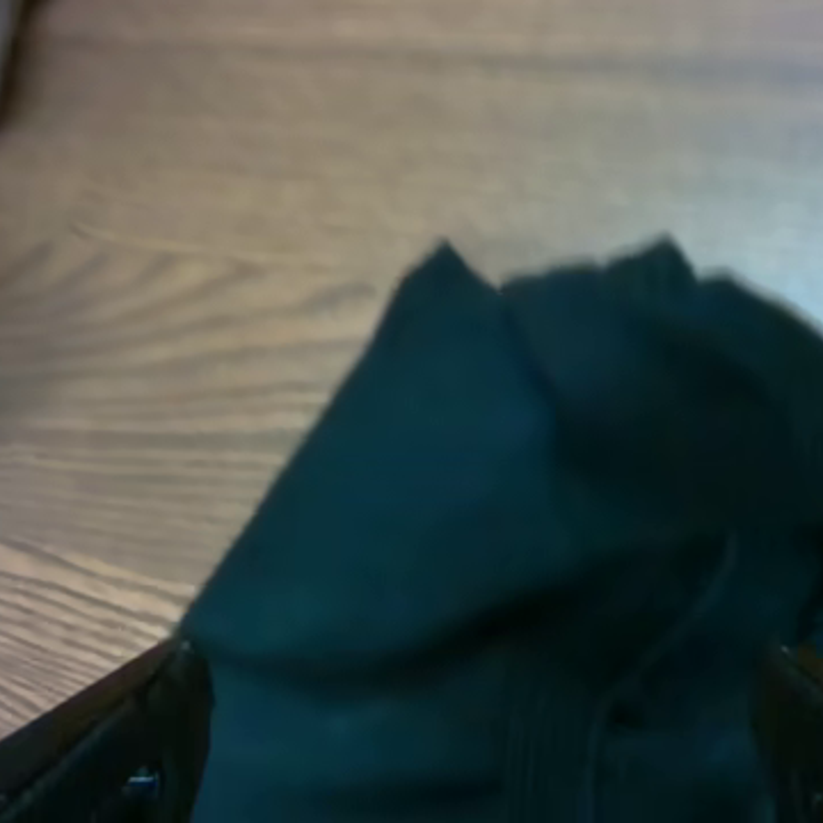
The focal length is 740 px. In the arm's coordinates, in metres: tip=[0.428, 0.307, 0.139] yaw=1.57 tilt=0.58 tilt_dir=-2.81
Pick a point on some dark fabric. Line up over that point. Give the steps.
Dark fabric: pixel (606, 492)
Spot straight below the gripper: (577, 574)
Error right in the picture ~ 0.009 m
Error up in the picture ~ 0.026 m
Picture right, in the arm's axes = (cos(yaw), sin(yaw)) = (cos(1.57), sin(1.57)) = (0.001, 1.000)
Picture up, in the arm's axes = (-sin(yaw), cos(yaw)) = (-1.000, 0.001)
Move = error right * picture right + error up * picture up = 0.009 * (0.001, 1.000) + 0.026 * (-1.000, 0.001) = (-0.026, 0.009) m
Goal = tip + move = (0.428, 0.307) + (-0.026, 0.009) = (0.402, 0.316) m
Length of the move = sqrt((-0.026)**2 + 0.009**2) = 0.028 m
Lined up to begin with (within 0.02 m)? 0.028 >= 0.02, so no
